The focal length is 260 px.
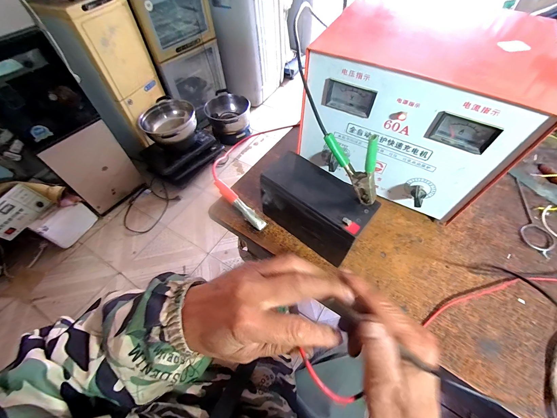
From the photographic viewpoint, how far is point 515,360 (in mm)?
313

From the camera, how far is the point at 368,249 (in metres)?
0.392

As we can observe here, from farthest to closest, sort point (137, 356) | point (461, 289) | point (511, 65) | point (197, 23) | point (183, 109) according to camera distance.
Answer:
1. point (197, 23)
2. point (183, 109)
3. point (461, 289)
4. point (511, 65)
5. point (137, 356)

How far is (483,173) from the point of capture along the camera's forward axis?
31.7 centimetres

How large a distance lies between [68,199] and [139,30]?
848 millimetres

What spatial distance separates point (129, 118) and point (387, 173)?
1.332m

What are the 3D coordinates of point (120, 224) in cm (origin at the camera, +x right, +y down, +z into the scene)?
(-83.4, 8.3, 135.3)

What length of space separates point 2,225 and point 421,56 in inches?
58.44

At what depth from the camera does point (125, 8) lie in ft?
3.498

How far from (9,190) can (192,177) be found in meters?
0.744

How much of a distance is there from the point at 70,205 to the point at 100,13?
0.818 meters

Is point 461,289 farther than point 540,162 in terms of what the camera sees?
No

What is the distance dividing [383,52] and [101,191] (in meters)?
1.443

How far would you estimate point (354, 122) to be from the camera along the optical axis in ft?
1.166

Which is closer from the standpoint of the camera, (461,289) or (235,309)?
(235,309)

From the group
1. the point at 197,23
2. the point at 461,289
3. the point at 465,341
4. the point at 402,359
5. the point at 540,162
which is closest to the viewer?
the point at 402,359

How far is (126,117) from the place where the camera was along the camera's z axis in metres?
1.257

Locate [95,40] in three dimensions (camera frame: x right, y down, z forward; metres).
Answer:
(-0.705, -0.649, 0.989)

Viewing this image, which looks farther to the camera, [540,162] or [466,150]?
[540,162]

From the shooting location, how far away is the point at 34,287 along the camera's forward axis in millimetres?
1198

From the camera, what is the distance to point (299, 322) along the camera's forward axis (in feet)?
0.696

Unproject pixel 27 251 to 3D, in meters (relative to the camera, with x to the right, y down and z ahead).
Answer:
(-1.131, 0.193, 1.156)

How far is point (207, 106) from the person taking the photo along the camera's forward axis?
5.273 ft
